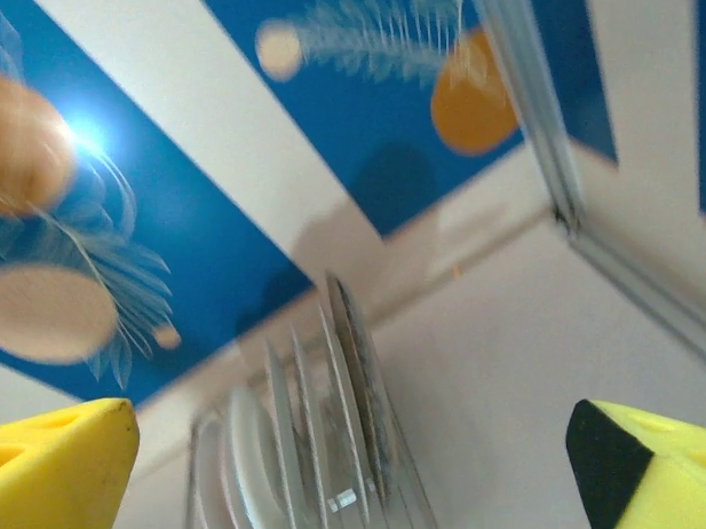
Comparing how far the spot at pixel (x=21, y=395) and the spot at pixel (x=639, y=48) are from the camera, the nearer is the spot at pixel (x=639, y=48).
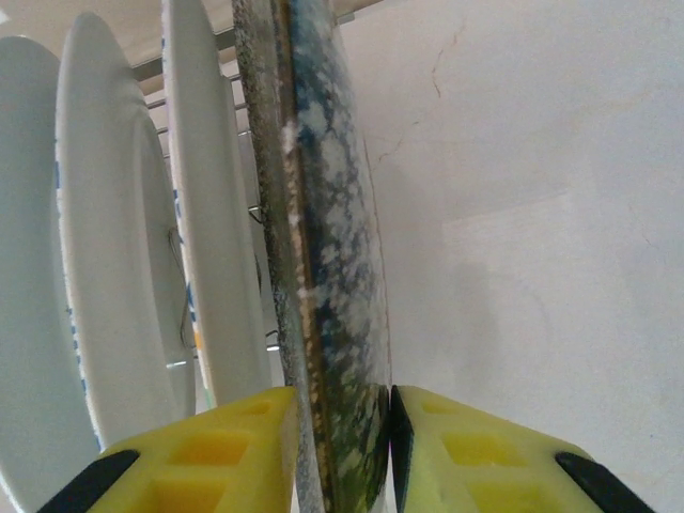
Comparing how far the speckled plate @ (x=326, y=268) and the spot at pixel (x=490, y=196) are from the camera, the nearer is the speckled plate @ (x=326, y=268).
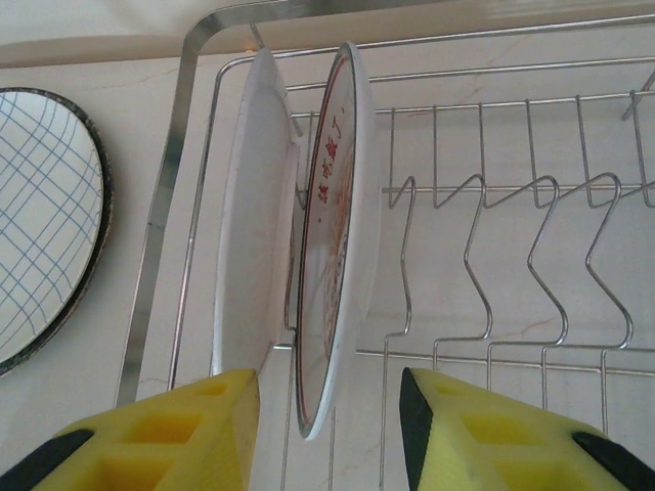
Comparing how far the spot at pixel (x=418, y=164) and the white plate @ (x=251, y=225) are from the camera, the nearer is the white plate @ (x=251, y=225).
